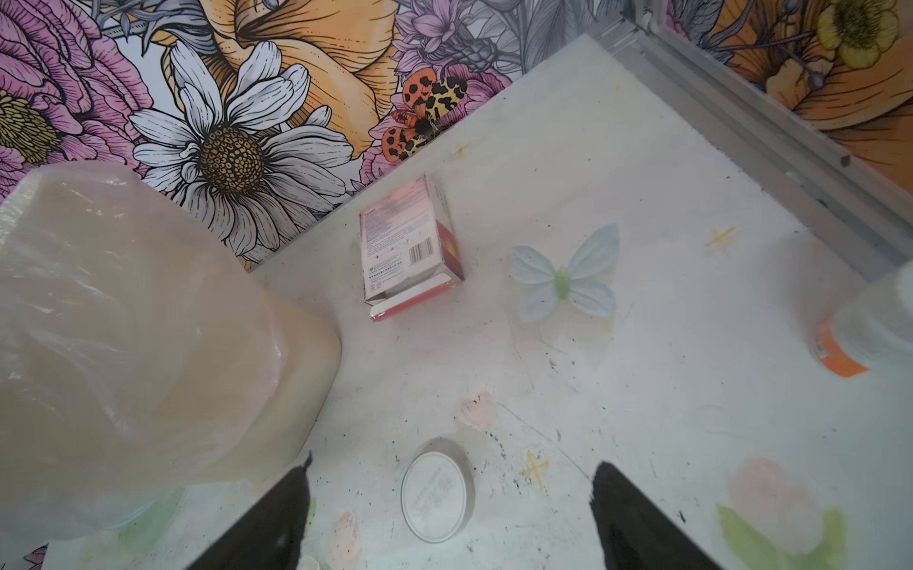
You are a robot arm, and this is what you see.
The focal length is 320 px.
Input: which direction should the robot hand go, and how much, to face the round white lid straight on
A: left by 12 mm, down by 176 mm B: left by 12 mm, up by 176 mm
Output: A: left by 12 mm, down by 176 mm
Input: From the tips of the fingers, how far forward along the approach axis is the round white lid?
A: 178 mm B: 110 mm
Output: B: 110 mm
